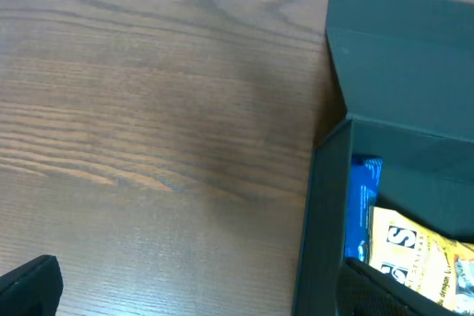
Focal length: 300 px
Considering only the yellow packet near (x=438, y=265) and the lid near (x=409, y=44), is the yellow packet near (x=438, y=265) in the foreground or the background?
the foreground
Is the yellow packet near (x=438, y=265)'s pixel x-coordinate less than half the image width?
no
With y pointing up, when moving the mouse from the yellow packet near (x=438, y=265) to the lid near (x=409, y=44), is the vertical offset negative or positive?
positive
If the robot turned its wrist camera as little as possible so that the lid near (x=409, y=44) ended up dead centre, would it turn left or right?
right
